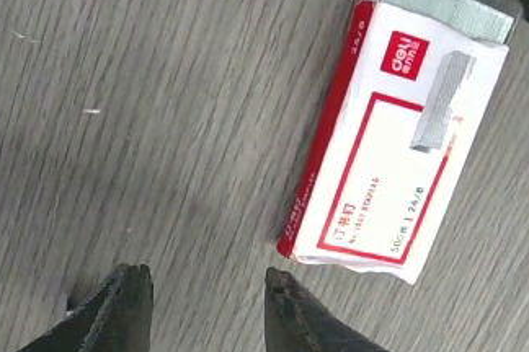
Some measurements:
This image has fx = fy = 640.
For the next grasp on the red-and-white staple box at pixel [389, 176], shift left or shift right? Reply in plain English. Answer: Right.
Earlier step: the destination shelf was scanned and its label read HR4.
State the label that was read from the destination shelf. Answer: HR4
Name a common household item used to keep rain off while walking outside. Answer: An umbrella
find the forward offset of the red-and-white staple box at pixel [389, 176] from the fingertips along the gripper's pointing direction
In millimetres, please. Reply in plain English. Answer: I'd say 28 millimetres.
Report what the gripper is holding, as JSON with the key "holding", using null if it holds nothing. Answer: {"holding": null}
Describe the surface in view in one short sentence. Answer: It is a greyish-brown surface with a wood-grain look.
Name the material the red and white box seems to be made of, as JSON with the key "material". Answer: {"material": "cardboard"}
